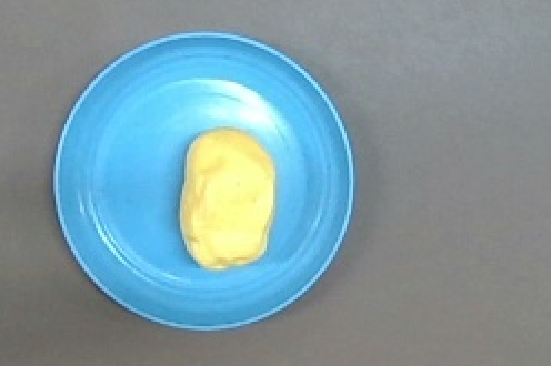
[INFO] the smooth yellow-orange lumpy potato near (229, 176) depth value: 0.545 m
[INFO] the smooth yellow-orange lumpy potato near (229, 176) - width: 0.061 m
